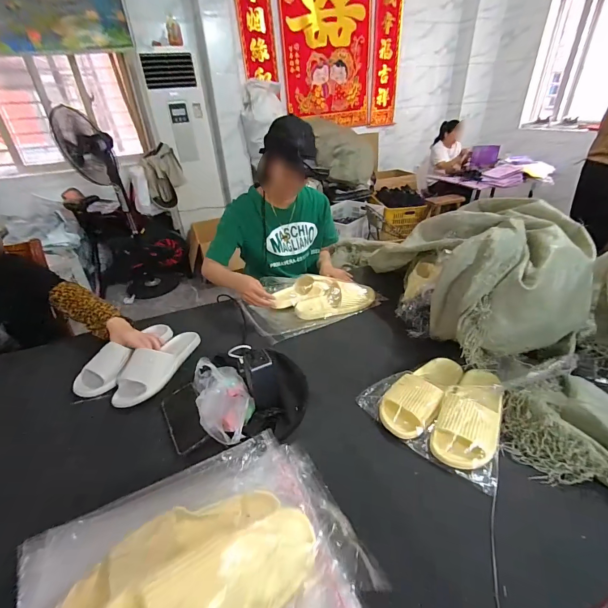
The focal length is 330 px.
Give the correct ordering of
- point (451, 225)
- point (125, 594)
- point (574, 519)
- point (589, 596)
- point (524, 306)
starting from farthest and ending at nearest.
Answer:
point (451, 225) > point (524, 306) > point (574, 519) > point (589, 596) > point (125, 594)

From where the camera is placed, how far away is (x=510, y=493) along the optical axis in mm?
539

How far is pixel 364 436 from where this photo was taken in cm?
65.0

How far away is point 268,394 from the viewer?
0.671 meters

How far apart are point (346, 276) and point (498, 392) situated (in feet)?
2.122

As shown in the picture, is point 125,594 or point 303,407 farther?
point 303,407

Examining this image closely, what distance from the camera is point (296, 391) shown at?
70.0 cm

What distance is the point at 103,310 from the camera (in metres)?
0.937

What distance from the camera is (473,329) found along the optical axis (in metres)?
0.682

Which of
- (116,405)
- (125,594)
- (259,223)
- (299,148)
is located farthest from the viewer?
(259,223)

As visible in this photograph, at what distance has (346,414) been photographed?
2.253ft

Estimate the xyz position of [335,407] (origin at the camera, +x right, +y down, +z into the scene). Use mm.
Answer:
(66, 220, 699)

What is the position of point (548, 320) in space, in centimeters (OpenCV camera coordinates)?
(48.5, 3.3, 64.9)

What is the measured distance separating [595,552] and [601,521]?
46 mm

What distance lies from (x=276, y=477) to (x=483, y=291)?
548 millimetres

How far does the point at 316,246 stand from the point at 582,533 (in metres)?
1.103

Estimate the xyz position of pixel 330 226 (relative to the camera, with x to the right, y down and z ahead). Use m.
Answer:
(0.110, -0.321, 1.351)

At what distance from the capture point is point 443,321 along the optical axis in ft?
2.532

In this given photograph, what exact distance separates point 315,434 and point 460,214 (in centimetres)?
65.7

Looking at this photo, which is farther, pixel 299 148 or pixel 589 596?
pixel 299 148

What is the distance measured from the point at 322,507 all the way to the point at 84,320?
84.6 cm

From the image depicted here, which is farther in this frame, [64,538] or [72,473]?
[72,473]

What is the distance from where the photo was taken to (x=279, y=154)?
1083 millimetres
